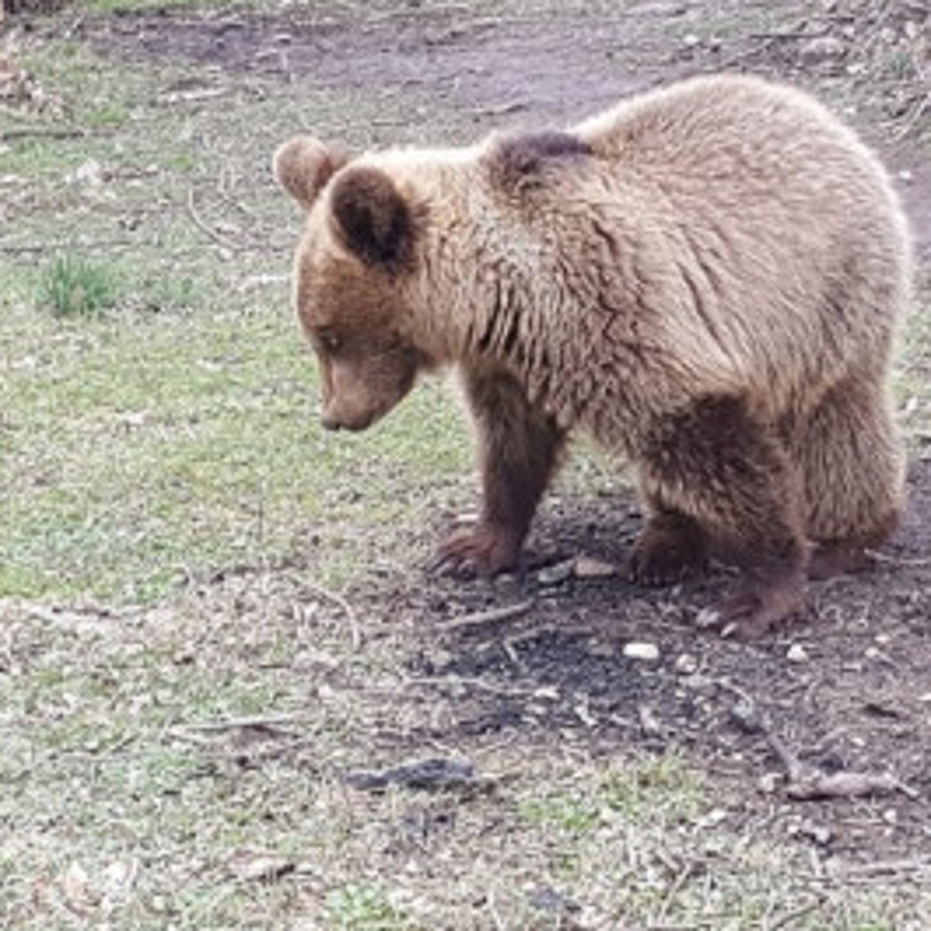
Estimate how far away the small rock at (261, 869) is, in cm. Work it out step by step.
Endpoints: (232, 868), (296, 868)
Physical size: about 11.9 cm
Size in the image = 296 - 232 = 64 px
Focal length: about 2400 px
Distance = focal length * physical size / size in the image = 2400 * 11.9 / 64 = 446.2 cm
